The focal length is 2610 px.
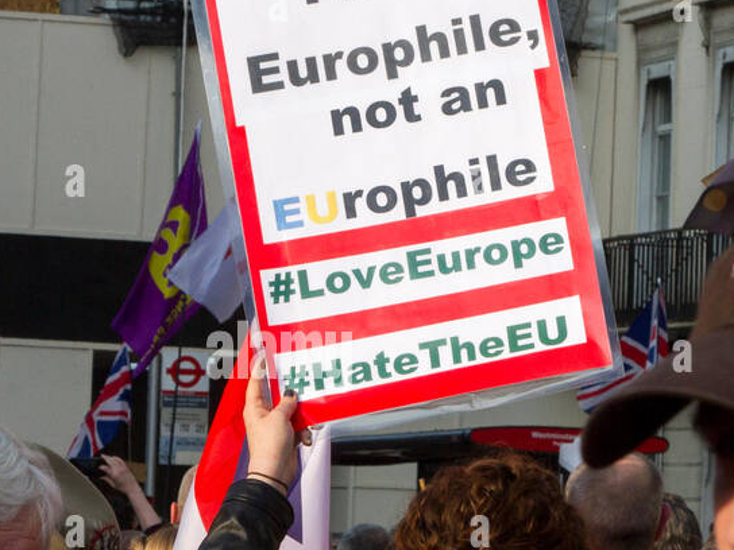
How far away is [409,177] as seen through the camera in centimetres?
605

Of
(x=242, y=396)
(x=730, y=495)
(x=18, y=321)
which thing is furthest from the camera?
(x=18, y=321)

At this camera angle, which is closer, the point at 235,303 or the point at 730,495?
the point at 730,495

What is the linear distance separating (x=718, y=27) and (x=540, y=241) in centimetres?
2331

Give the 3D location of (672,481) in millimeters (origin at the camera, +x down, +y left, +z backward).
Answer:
(2147, -3168, -27122)

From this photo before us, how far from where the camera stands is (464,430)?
76.4 ft

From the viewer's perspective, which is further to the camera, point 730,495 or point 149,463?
point 149,463

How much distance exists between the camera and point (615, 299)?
98.3 feet

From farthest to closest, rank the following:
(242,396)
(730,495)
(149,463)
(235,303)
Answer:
(149,463)
(235,303)
(242,396)
(730,495)

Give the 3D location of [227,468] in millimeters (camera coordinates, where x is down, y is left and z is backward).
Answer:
(429, 309, -5771)

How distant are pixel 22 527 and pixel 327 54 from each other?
176 cm

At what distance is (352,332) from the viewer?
5.82 metres

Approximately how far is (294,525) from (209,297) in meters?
3.78

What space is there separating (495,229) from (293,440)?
1172 mm

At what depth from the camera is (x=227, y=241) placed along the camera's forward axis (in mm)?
9651

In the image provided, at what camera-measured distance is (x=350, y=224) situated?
6.02 m

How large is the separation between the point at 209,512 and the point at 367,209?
32.6 inches

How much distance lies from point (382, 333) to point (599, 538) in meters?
0.86

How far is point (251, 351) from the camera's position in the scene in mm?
5577

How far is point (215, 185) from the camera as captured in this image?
28246 millimetres

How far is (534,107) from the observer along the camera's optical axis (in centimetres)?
602

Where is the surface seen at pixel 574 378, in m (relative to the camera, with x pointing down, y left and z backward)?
(0.23, -0.46, -5.85)

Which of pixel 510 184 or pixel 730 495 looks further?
pixel 510 184
